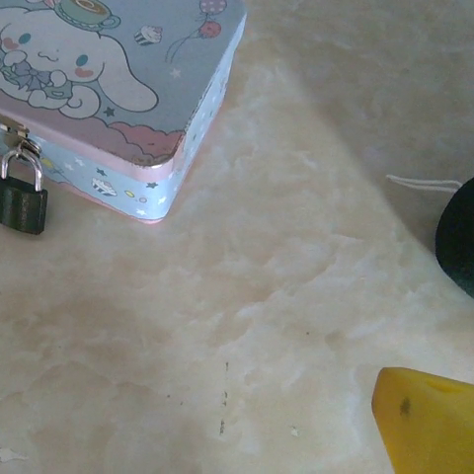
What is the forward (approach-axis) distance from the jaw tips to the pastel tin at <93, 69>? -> 15.2 cm
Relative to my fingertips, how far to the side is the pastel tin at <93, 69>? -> 4.6 cm left
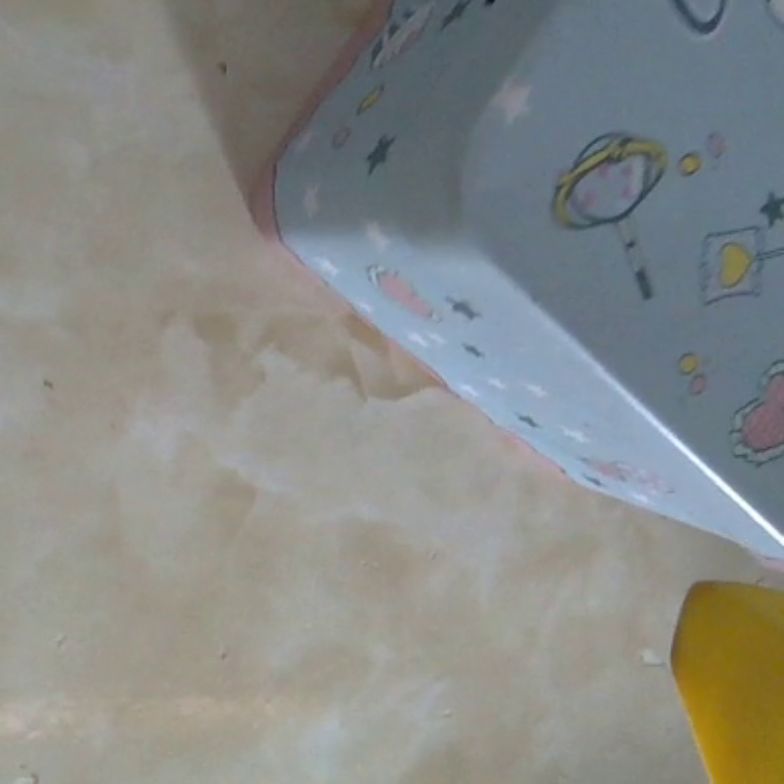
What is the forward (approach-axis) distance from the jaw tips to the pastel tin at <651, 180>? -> 4.6 cm
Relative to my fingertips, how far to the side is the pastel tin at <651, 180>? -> 5.5 cm right
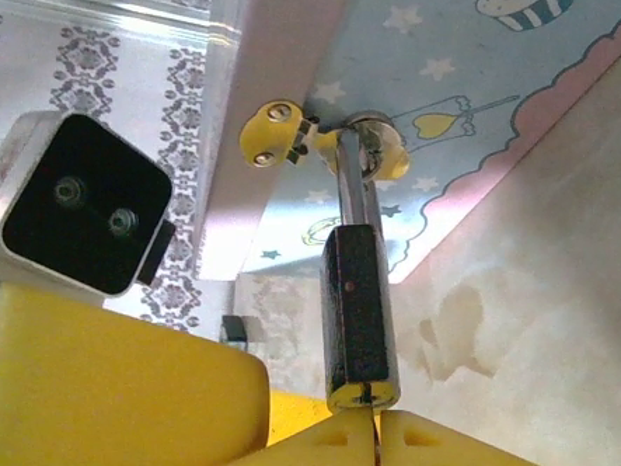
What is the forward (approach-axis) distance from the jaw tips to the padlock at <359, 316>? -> 0.8 cm
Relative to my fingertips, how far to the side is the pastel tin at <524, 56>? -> 3.1 cm right
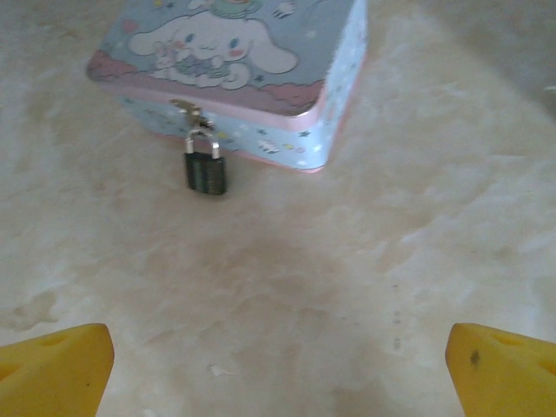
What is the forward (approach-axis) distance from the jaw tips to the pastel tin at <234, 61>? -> 16.3 cm
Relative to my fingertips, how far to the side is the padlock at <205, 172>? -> 5.3 cm left
